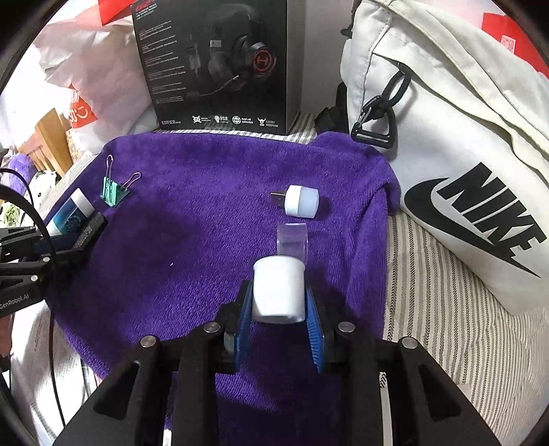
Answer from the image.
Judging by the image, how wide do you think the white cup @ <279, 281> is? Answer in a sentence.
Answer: The true width of the white cup @ <279, 281> is 1.0 inches.
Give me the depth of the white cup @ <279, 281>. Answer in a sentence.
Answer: From the viewpoint of this photo, the white cup @ <279, 281> is 4.1 inches away.
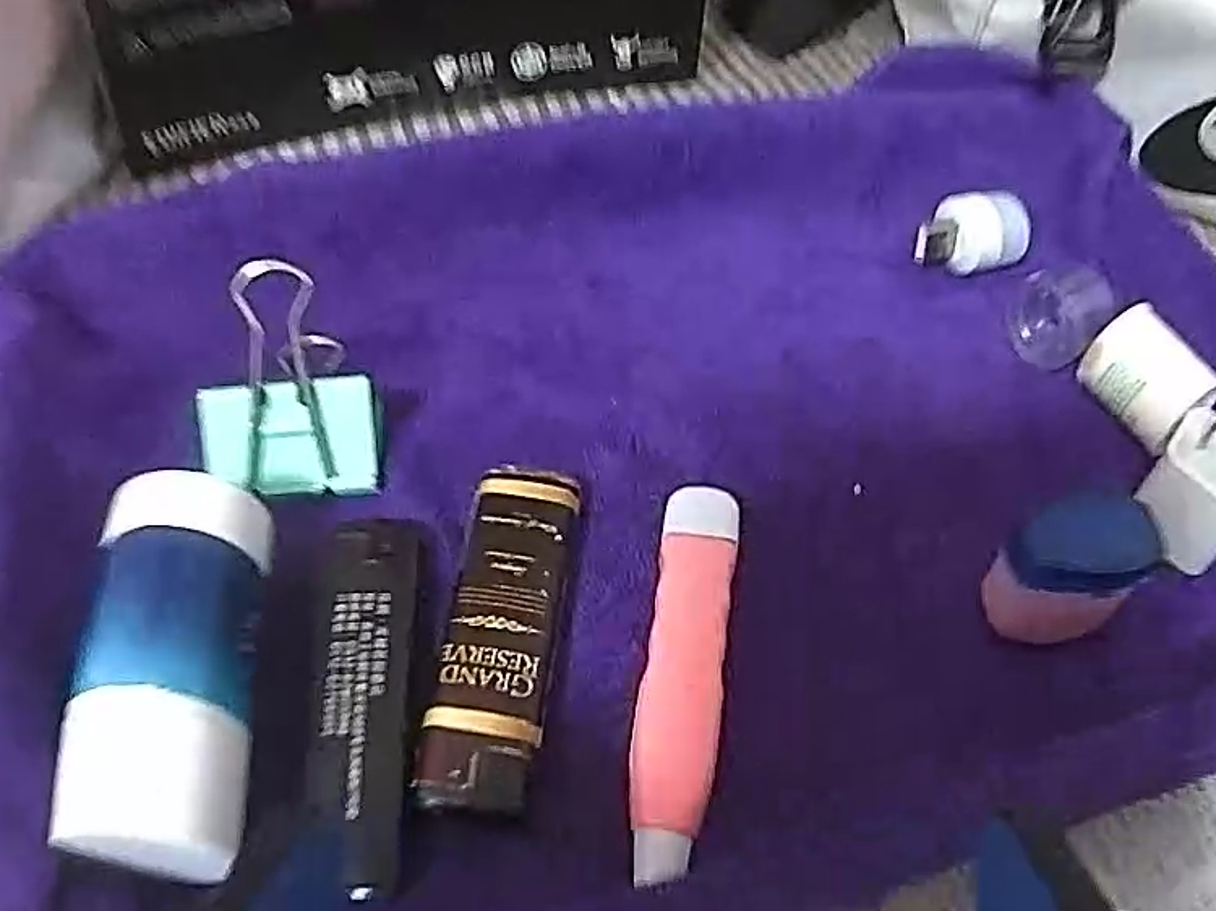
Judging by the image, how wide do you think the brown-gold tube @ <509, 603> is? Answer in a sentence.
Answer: The true width of the brown-gold tube @ <509, 603> is 0.9 inches.
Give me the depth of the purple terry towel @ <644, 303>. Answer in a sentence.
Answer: From the viewpoint of this photo, the purple terry towel @ <644, 303> is 10.4 inches away.
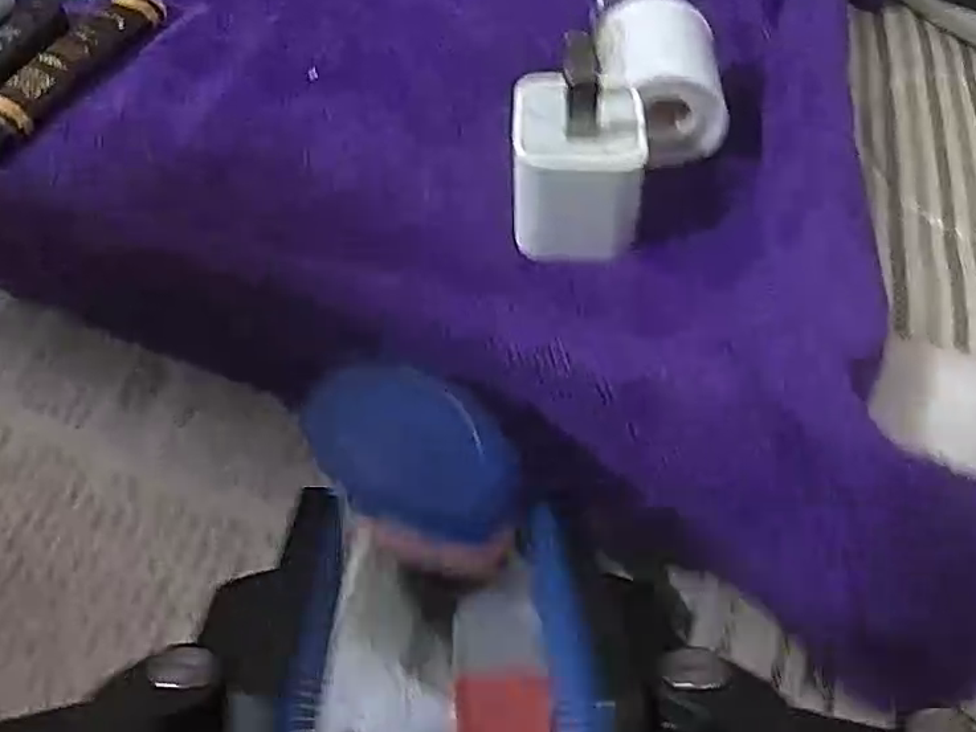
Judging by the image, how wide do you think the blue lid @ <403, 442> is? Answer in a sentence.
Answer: The true width of the blue lid @ <403, 442> is 0.9 inches.
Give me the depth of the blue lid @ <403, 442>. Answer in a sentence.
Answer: From the viewpoint of this photo, the blue lid @ <403, 442> is 4.7 inches away.
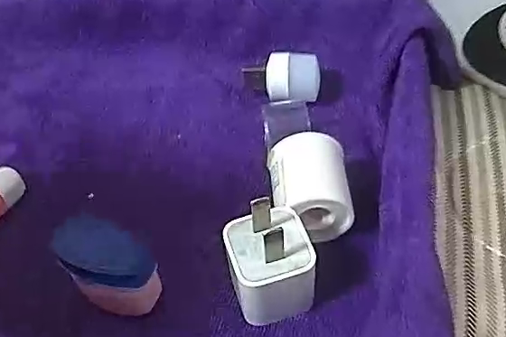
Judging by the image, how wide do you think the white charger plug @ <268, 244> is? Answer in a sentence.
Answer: The true width of the white charger plug @ <268, 244> is 1.1 inches.
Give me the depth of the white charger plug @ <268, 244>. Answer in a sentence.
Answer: From the viewpoint of this photo, the white charger plug @ <268, 244> is 7.0 inches away.
